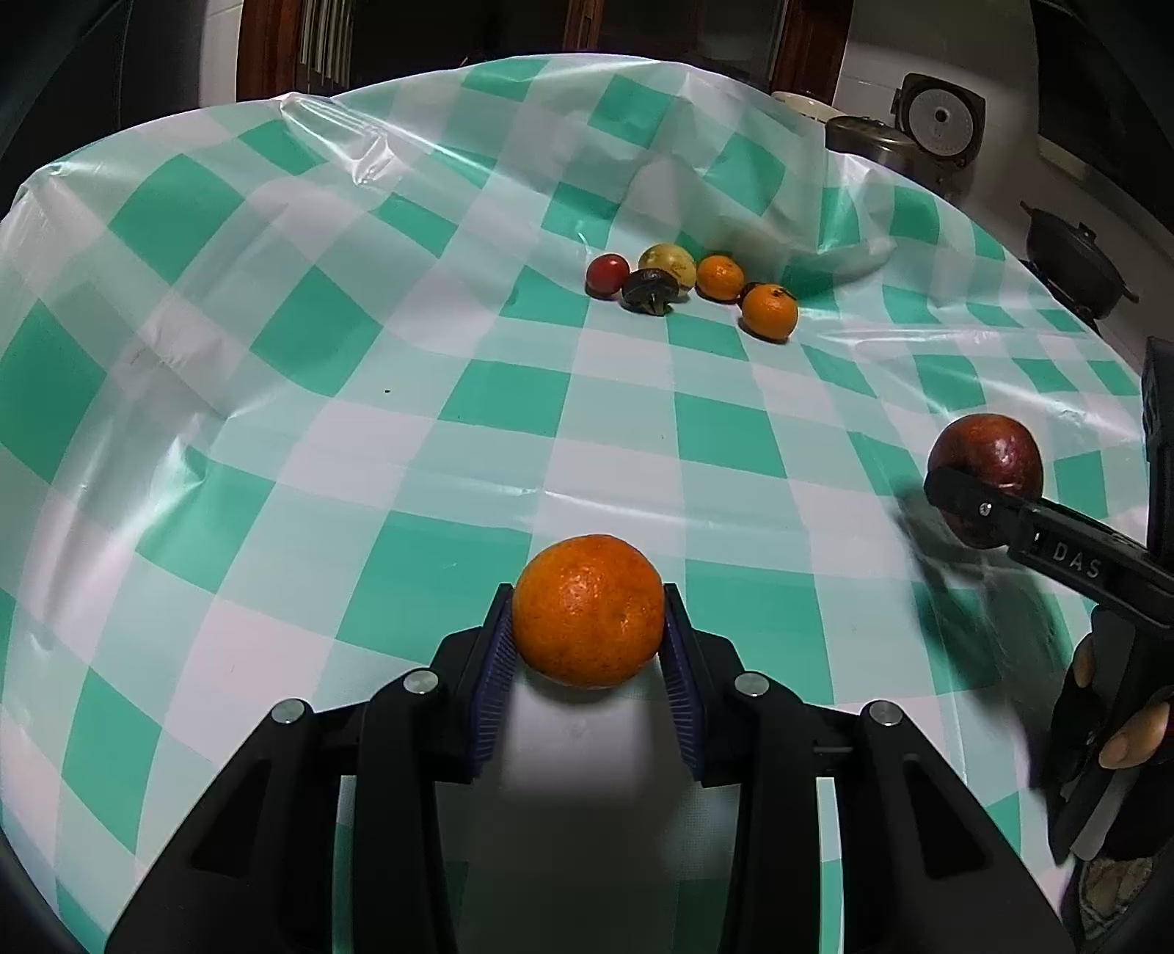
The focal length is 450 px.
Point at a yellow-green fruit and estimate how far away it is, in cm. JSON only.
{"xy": [670, 265], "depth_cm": 30.6}
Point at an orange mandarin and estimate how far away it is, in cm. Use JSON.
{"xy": [587, 610], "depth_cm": 9.6}
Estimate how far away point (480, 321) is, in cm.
26.4
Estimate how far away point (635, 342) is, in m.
0.276
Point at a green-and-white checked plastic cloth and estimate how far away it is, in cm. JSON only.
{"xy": [366, 410], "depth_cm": 19.3}
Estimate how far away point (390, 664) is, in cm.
12.0
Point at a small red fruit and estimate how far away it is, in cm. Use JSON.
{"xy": [607, 275], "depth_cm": 29.8}
